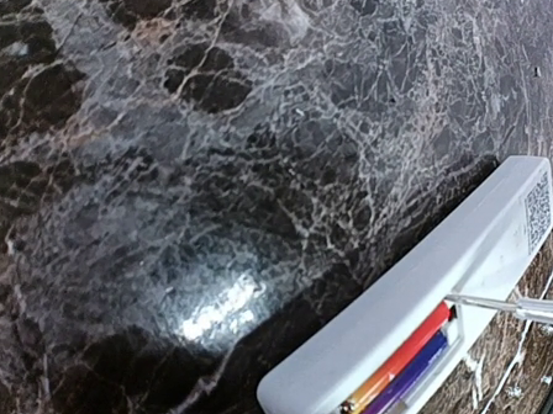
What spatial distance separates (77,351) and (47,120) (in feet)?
0.144

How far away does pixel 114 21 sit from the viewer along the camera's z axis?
0.073 metres

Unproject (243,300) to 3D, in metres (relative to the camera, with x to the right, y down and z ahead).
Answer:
(-0.008, 0.021, 0.096)

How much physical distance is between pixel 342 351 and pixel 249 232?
0.118ft

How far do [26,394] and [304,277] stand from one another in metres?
0.070

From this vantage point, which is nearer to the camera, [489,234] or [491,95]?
[489,234]

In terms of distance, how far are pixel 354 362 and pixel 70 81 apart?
8.4 centimetres

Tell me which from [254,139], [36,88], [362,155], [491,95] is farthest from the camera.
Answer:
[491,95]

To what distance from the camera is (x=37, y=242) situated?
0.225 ft

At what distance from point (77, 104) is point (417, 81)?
10.2cm

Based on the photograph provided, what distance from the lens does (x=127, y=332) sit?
8.0cm

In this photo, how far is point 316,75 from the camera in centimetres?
10.3

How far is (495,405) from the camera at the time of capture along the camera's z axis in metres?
0.198

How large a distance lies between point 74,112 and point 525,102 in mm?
199

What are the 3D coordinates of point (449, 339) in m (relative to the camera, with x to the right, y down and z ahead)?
(0.051, 0.039, 0.114)

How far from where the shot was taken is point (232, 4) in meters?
0.087

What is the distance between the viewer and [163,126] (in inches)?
3.20

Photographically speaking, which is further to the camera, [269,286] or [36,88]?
[269,286]

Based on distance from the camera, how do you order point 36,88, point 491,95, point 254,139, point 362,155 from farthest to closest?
point 491,95 → point 362,155 → point 254,139 → point 36,88

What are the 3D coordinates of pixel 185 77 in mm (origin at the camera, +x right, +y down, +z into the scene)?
(-19, -27, 83)

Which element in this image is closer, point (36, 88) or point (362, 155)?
point (36, 88)

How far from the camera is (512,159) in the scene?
0.504 feet

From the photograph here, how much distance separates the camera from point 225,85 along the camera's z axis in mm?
88
